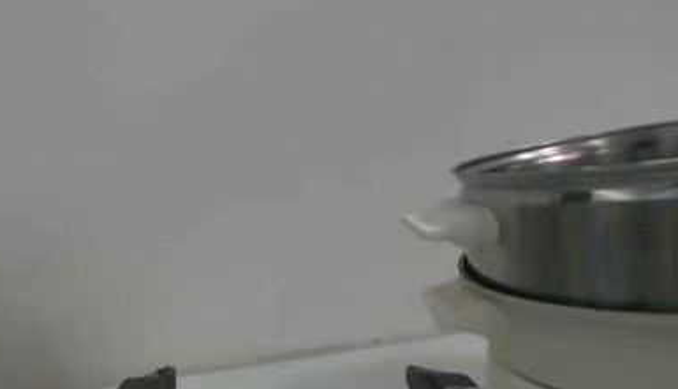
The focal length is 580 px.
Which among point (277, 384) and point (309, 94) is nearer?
point (277, 384)

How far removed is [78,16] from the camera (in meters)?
0.65

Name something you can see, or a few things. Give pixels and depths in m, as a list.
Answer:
- steamer (654, 227): 0.292 m

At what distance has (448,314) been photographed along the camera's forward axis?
0.40 meters

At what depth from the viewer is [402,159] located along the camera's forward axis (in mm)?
696

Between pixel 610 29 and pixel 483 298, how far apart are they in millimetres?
452

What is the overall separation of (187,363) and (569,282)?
51.1 centimetres

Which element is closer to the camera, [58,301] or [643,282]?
[643,282]

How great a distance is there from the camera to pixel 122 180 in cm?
67.2

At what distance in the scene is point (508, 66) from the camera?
0.69 metres

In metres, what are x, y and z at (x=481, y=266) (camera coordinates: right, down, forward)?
(0.092, 0.048, 0.393)

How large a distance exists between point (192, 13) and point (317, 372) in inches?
17.10

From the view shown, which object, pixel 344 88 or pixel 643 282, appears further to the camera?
pixel 344 88

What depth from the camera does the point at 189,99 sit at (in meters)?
0.67

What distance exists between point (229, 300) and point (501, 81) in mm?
405

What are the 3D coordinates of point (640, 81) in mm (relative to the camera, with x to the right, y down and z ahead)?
(333, -124, 707)

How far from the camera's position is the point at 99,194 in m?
0.67

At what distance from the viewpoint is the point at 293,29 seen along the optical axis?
67.4 centimetres
